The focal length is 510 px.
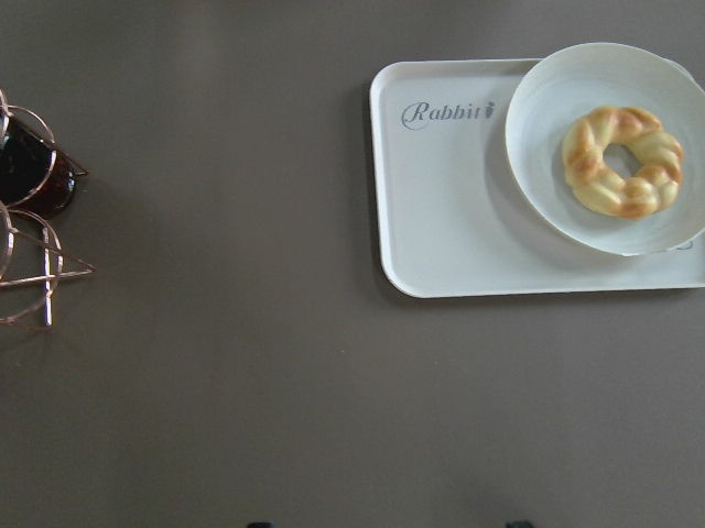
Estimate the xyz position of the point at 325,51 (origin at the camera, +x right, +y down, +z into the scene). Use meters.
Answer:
(-0.026, -0.205, 0.487)

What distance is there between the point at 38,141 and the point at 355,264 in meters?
0.27

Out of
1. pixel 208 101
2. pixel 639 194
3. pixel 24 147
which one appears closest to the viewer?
pixel 24 147

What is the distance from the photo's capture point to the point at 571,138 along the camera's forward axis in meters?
0.44

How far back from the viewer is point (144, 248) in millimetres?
440

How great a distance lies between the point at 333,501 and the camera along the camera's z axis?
399mm

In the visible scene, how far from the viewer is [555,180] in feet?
1.50

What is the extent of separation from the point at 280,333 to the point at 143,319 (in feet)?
0.38

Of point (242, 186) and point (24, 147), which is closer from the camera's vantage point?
point (24, 147)

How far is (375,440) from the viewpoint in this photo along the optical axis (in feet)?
1.34

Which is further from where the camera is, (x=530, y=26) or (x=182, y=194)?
(x=530, y=26)

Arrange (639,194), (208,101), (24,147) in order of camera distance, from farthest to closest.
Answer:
1. (208,101)
2. (639,194)
3. (24,147)

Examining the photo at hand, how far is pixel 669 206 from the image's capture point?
17.10 inches

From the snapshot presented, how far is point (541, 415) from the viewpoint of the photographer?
0.42 m

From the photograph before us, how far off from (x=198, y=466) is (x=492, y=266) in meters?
0.29

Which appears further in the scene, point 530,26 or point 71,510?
point 530,26

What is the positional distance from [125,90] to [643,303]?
50.1 centimetres

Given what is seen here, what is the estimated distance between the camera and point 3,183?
38.3cm

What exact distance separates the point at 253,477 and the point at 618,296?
33.9cm

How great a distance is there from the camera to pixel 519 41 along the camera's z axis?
494 millimetres

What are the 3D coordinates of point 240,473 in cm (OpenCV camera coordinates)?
(-8.8, 16.3, 40.2)

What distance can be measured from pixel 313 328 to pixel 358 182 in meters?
0.14

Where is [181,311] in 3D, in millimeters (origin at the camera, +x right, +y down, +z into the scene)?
(-144, 38, 429)
